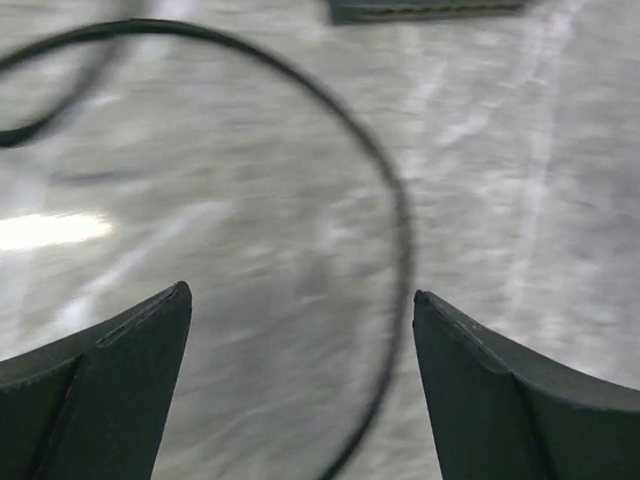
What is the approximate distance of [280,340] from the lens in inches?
9.58

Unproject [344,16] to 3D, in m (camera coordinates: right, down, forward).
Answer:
(0.014, -0.129, 0.261)

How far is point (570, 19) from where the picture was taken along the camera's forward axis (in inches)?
13.53

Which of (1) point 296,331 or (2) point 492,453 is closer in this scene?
(2) point 492,453

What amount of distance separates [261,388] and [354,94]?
0.176m

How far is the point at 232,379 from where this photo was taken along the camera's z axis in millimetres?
233

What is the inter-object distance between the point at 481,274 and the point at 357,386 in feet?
0.363

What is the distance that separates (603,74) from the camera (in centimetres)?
35.4

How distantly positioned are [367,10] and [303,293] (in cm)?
16.4

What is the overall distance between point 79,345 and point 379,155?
0.213 meters

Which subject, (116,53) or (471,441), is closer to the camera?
(471,441)

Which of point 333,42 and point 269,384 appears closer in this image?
point 269,384

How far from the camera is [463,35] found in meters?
0.304

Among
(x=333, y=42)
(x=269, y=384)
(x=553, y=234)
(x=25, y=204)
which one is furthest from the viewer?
(x=553, y=234)

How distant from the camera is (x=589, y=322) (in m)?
0.330

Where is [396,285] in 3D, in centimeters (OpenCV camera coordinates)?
(4.6, 2.7, 27.2)

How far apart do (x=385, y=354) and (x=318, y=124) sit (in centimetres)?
13.9

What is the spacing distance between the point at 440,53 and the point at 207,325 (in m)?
0.224

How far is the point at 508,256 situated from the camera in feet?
1.002

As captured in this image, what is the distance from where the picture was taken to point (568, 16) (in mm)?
343

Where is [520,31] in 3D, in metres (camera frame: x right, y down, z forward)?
(0.144, -0.149, 0.324)

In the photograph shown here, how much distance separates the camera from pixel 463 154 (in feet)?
0.975

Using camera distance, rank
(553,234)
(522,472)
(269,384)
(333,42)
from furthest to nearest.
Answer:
(553,234) > (333,42) > (269,384) > (522,472)
